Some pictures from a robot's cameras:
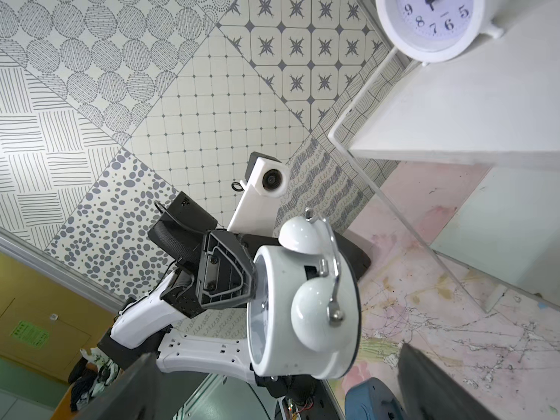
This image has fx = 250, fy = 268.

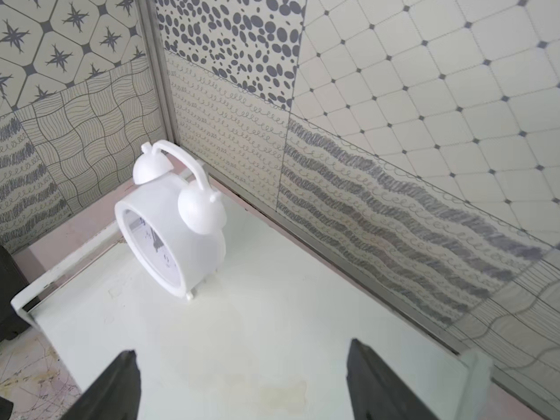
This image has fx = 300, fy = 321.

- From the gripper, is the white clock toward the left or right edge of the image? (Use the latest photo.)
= left
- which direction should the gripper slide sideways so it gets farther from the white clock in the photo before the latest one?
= left
